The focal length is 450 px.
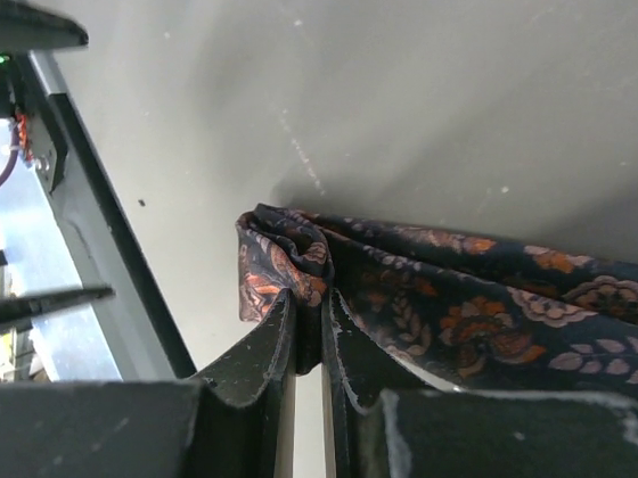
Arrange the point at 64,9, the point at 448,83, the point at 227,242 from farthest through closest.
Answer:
1. the point at 64,9
2. the point at 227,242
3. the point at 448,83

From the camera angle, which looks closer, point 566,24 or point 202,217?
point 566,24

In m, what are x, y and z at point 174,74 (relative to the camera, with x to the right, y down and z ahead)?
(-0.070, -0.079, 0.214)

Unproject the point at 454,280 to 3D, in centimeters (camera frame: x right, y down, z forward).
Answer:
(3.6, 1.1, 12.0)

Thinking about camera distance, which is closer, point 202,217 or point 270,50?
point 270,50

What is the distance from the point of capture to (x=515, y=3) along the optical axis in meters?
0.097

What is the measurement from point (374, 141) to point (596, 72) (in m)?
0.062

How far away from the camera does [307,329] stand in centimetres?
13.1

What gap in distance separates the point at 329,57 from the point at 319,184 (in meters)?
0.043

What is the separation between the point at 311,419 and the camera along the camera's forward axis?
8.12 inches

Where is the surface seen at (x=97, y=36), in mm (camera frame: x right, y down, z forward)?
(-136, -124, 271)

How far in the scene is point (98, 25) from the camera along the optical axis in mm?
265

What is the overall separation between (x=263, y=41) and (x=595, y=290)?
13.3 cm

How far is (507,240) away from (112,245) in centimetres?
31.0

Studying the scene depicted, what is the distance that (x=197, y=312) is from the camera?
0.267 metres

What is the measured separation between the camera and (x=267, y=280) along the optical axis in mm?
150

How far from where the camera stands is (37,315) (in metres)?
0.140

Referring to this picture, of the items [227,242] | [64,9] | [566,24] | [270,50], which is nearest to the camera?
[566,24]

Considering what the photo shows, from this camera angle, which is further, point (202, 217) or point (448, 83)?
point (202, 217)

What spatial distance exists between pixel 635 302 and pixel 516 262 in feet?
0.084

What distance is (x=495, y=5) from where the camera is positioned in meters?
0.101

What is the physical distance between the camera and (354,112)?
5.50 inches

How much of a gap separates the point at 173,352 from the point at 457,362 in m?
0.249
